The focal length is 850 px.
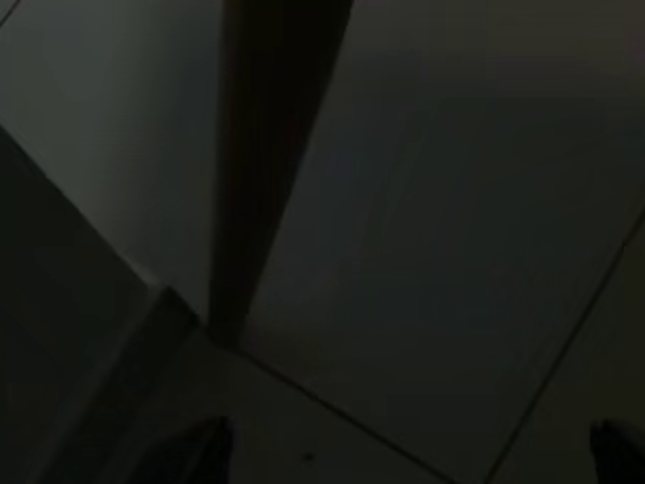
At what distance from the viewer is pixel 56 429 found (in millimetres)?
594

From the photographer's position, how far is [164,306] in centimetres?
65.4

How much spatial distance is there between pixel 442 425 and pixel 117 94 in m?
0.426

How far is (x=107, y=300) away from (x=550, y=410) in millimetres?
360

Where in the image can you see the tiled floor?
(607, 158)

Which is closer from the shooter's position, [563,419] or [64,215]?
[64,215]

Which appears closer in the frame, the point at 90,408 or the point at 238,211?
the point at 238,211

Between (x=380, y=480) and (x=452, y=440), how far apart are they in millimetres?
67

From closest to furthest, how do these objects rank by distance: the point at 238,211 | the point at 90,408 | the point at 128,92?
1. the point at 238,211
2. the point at 90,408
3. the point at 128,92

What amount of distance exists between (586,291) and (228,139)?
40.5 centimetres

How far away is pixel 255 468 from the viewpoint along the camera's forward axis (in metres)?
0.680

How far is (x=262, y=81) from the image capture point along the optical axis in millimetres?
363

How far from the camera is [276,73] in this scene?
0.356 metres

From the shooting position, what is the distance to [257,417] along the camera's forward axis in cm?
69.4

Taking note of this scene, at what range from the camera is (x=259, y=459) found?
68.2 cm

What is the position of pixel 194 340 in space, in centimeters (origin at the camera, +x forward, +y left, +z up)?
(72.1, 10.8, -8.4)

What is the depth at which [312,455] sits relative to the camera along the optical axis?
680mm

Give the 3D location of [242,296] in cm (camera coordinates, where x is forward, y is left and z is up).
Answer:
(61.6, 5.7, -4.0)
